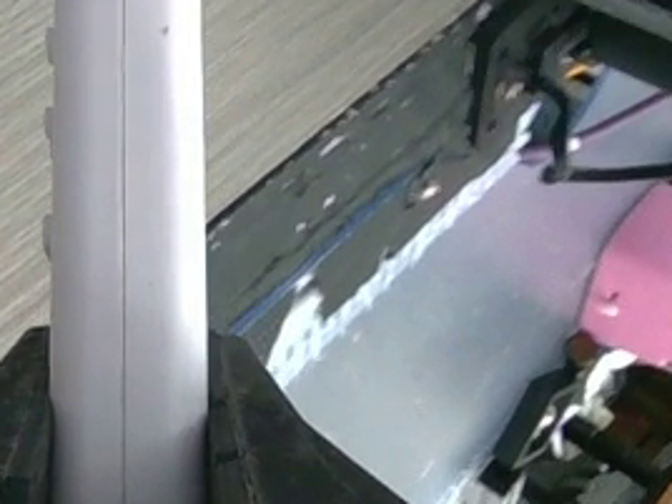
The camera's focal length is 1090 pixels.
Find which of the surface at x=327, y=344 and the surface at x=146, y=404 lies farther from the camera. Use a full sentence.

As for the surface at x=327, y=344 and the surface at x=146, y=404, the farther away is the surface at x=327, y=344.

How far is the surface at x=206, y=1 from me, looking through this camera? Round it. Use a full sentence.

The surface at x=206, y=1 lies at roughly 0.30 metres from the camera.

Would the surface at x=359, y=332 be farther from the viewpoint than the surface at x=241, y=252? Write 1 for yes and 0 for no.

1

